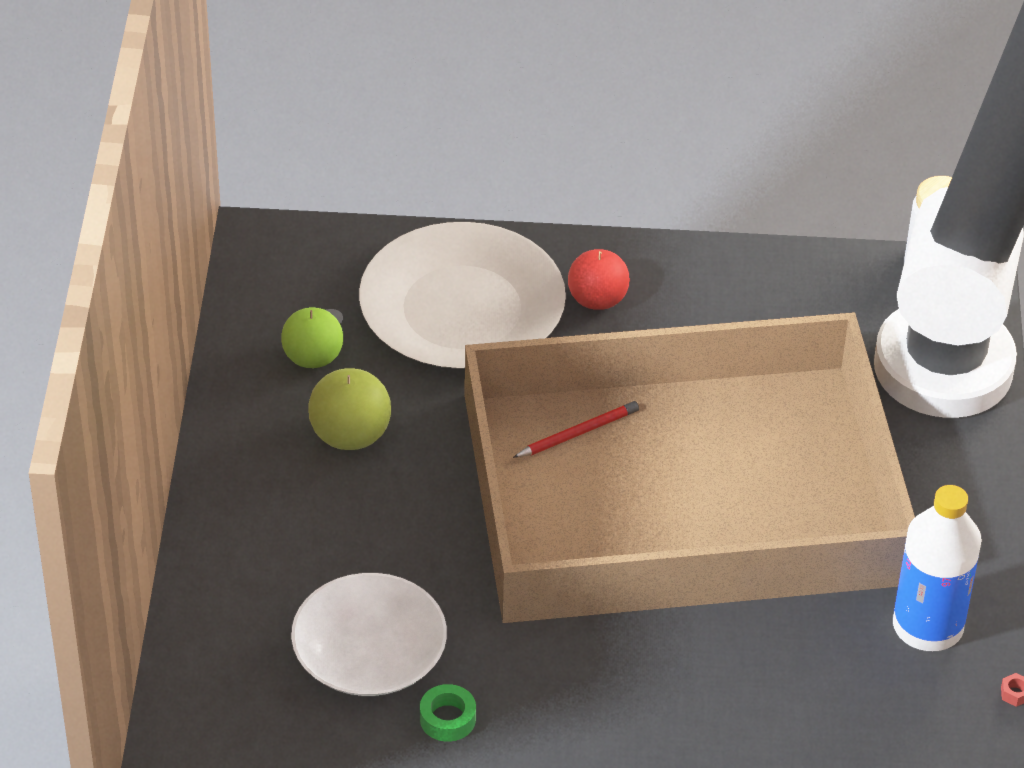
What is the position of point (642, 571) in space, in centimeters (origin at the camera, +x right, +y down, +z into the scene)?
(12.4, 17.8, 294.7)

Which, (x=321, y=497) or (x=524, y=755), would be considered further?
(x=321, y=497)

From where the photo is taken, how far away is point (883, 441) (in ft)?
9.989

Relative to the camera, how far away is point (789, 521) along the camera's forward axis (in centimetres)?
306.6

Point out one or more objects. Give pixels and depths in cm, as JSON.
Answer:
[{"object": "marker", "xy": [579, 429], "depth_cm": 313.2}]

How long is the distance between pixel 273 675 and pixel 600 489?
0.391 meters

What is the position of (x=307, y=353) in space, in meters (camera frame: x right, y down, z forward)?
(-0.208, -0.031, 3.164)

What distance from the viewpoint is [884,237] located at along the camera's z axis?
14.909 ft

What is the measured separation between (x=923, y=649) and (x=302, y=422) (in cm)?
66.8

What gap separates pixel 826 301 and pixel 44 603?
4.155 feet

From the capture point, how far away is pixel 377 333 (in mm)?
3204

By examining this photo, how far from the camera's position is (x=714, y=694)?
115.00 inches

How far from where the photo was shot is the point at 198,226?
3203mm

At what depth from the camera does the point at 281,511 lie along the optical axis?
3.067m

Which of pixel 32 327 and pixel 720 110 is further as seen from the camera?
pixel 720 110

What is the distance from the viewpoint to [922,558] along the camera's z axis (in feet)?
9.433

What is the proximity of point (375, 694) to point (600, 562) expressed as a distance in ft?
0.814

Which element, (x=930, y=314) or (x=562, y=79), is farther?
(x=562, y=79)
